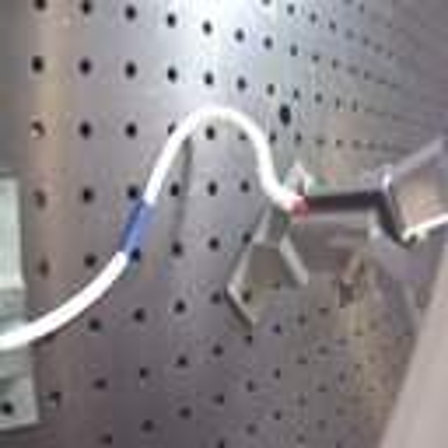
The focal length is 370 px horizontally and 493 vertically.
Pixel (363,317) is 0.0 cm above the table.
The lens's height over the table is 18.3 cm.
